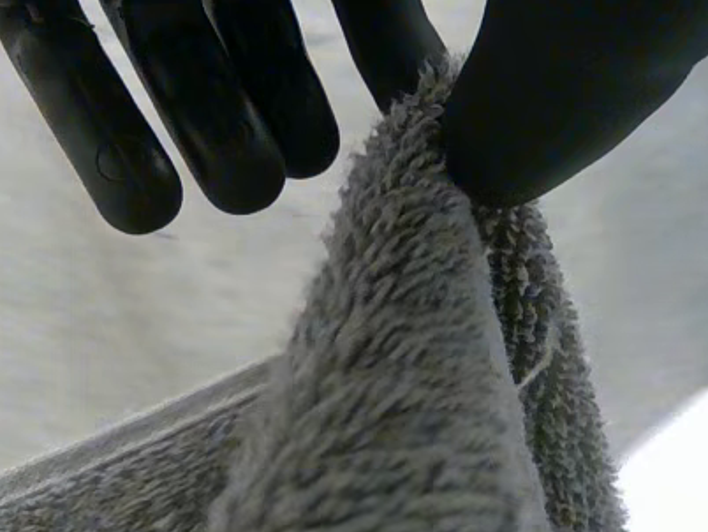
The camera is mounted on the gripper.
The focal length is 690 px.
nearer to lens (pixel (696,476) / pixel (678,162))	pixel (696,476)
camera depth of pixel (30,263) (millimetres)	569
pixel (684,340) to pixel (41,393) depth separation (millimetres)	339
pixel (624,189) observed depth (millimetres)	901
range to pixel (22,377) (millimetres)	551
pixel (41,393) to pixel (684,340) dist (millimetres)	750
